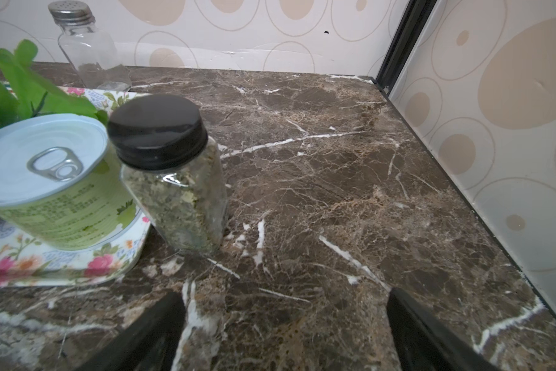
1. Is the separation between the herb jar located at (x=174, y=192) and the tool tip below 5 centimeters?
no
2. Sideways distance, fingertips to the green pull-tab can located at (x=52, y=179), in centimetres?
left 14
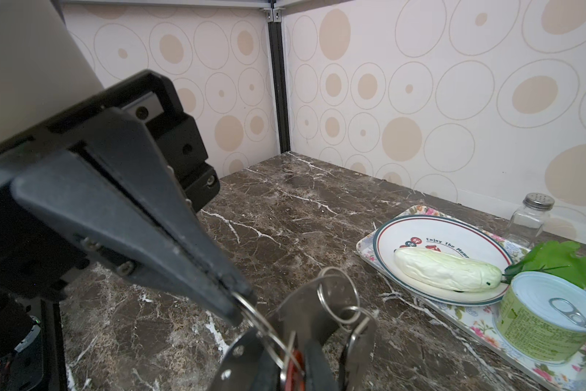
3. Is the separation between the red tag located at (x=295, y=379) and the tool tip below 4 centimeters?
yes
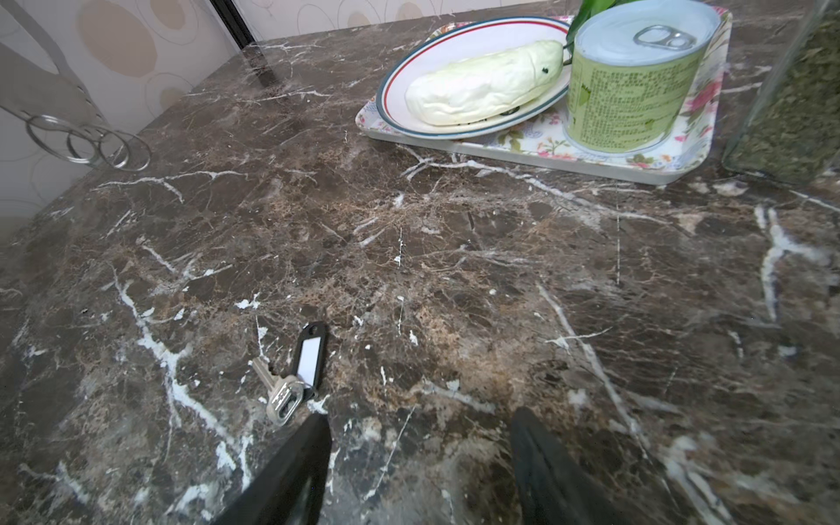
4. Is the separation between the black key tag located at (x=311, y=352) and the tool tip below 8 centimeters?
no
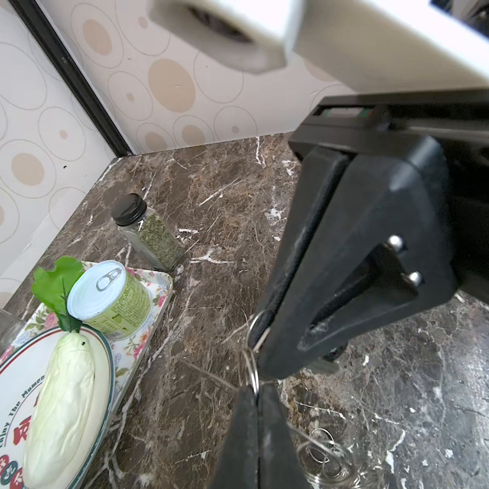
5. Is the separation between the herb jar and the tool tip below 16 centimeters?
no
